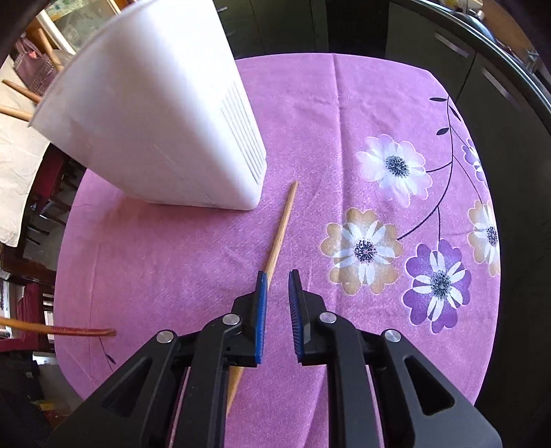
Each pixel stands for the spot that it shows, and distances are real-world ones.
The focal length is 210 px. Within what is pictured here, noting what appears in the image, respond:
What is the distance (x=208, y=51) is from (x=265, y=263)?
13.8cm

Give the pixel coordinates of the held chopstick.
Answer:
(59, 330)

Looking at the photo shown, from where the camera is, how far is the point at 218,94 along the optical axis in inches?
3.06

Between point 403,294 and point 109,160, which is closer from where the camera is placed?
point 109,160

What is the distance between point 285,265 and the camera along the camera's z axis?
0.500 feet

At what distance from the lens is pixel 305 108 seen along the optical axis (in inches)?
7.81

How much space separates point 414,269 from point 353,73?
24.6cm

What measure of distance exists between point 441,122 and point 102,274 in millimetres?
435

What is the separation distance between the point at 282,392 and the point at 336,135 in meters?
0.22

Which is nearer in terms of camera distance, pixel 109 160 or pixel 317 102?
pixel 109 160

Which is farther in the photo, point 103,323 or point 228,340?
point 103,323

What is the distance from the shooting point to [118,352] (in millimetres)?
152

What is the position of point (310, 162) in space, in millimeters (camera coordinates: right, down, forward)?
(31, -56, 176)

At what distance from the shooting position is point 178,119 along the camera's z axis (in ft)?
0.23

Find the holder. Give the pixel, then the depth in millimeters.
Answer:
(155, 114), 65 millimeters

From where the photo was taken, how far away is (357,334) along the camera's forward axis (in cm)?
6.7

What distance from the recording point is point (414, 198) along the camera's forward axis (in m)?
0.15

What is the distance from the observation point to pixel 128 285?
17.3 centimetres

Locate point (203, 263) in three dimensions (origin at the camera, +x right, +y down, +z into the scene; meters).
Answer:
(-0.058, 0.029, 0.165)

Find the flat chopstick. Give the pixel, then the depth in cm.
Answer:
(279, 231), 16.0 cm
